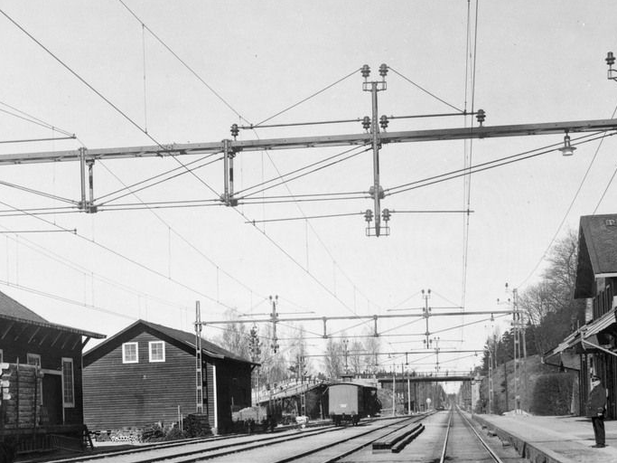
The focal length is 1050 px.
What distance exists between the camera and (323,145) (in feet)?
59.0

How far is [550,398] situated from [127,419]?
30526mm

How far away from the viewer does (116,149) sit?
1803cm

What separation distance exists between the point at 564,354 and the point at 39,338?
2644 centimetres

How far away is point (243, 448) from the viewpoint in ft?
114

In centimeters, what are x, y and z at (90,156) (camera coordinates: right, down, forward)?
(-380, -130, 1812)

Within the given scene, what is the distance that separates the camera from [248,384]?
7017 centimetres

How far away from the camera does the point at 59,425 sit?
114 ft

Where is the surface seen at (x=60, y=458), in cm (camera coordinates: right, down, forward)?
(-770, 701, 3204)

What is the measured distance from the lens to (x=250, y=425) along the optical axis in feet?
206

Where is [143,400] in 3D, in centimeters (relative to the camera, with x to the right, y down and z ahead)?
(-895, 912, 5621)

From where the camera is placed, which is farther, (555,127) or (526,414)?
(526,414)

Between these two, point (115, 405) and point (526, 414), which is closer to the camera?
point (115, 405)

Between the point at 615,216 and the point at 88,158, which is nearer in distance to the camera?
the point at 88,158

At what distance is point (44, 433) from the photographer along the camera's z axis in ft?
99.0

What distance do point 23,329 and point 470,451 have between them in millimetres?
16131

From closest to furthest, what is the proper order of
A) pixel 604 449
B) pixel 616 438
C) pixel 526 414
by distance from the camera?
1. pixel 604 449
2. pixel 616 438
3. pixel 526 414

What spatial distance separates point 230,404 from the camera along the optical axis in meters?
63.1

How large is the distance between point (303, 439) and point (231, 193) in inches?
1137

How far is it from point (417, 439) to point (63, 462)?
61.7 ft

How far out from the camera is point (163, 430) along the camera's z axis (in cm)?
5032

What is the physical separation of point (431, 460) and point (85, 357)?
107 feet

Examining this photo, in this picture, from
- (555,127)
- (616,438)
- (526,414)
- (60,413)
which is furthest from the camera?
(526,414)
